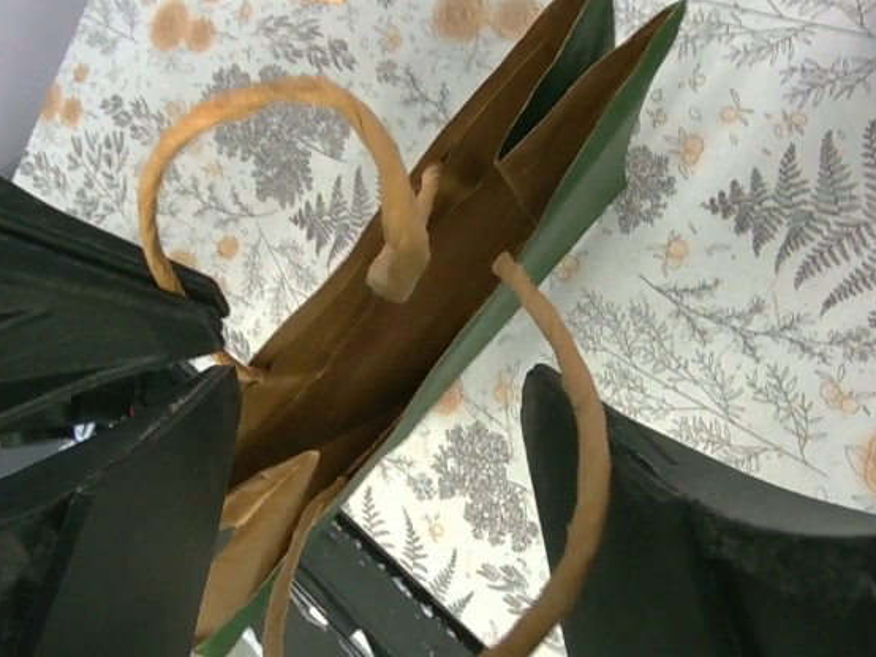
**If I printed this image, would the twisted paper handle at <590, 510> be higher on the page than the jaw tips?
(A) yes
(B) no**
(B)

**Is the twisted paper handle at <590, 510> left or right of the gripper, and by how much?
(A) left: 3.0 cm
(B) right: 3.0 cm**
(B)

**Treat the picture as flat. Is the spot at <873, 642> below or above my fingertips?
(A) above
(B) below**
(B)

